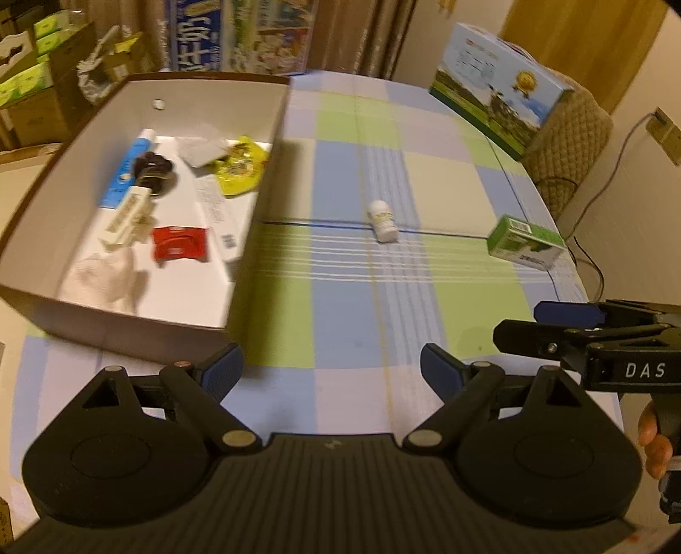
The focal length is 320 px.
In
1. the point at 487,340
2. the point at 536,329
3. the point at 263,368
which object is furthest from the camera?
the point at 487,340

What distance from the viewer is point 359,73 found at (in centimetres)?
134.6

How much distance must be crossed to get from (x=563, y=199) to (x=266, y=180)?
1.03 meters

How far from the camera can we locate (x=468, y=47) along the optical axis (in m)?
0.50

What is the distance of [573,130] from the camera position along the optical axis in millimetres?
651

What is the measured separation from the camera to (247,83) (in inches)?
13.87

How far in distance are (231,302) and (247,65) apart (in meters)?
0.53

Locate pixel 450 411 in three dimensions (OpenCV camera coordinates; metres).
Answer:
(0.029, 0.035, 0.070)

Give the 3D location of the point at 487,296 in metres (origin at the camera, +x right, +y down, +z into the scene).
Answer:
(0.195, 0.034, 0.367)

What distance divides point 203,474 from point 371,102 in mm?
646

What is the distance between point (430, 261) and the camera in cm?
38.0

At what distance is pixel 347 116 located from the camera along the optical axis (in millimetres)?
522

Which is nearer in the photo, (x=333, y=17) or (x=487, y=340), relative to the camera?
(x=487, y=340)

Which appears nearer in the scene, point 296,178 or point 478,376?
point 478,376

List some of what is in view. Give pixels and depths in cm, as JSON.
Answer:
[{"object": "blue printed carton", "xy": [197, 36], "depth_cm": 39.3}, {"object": "blue-white tube", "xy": [127, 170], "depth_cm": 35.3}, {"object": "red packet", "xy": [178, 243], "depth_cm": 30.6}, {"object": "large blue-and-green carton", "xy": [498, 93], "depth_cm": 51.3}, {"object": "yellow packet", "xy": [240, 166], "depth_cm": 38.3}, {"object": "open brown box", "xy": [264, 127], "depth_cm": 41.4}]

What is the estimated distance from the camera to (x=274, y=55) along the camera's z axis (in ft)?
1.67

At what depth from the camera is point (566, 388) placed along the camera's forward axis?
0.224 feet

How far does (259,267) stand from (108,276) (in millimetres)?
159
